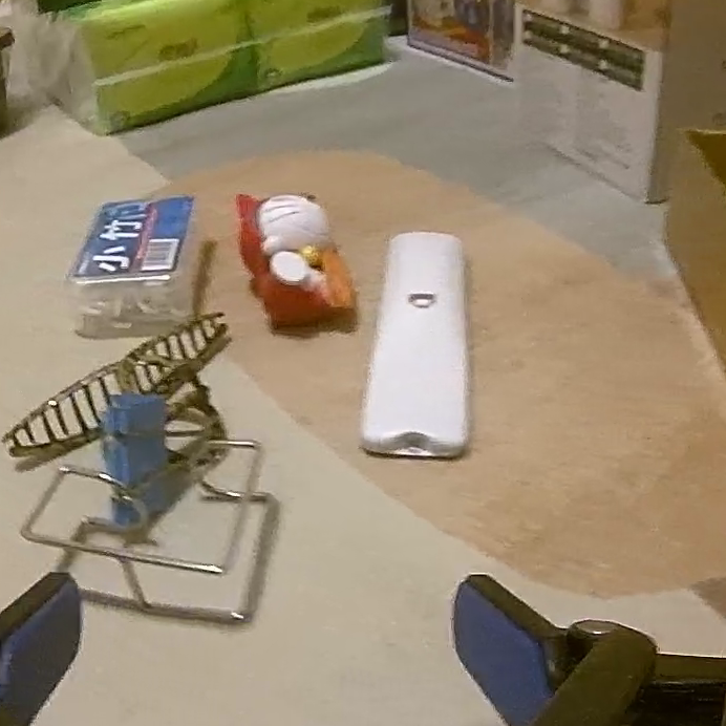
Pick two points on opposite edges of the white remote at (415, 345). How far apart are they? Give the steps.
Real span: about 3.7 cm
Opposite edges: (374, 345), (466, 345)
Span in pixels = 466 - 374 = 92 px
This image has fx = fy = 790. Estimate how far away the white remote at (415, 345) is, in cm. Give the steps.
Depth = focal length * real span / span in pixels = 790 * 3.7 / 92 = 31.8 cm
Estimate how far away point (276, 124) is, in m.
0.54
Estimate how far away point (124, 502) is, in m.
0.25
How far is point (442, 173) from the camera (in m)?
0.45
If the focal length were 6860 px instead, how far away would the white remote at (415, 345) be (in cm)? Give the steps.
Depth = focal length * real span / span in pixels = 6860 * 3.7 / 92 = 275.9 cm
